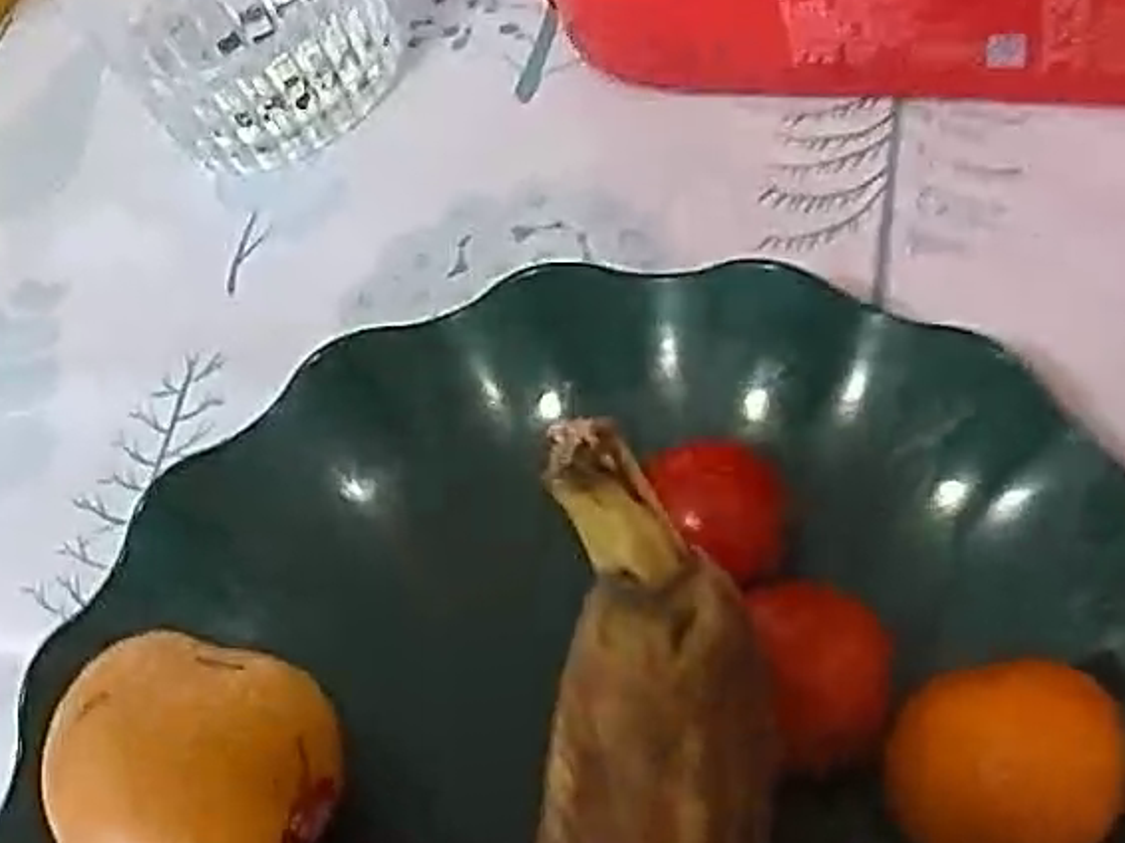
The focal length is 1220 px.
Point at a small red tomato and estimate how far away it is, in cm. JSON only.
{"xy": [829, 655], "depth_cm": 19.0}
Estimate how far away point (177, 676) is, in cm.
20.8
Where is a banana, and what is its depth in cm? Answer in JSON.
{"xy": [664, 746], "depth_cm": 16.4}
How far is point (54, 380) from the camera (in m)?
0.33
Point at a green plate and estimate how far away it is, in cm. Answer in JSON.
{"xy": [376, 529], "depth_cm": 25.5}
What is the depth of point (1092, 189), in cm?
24.1
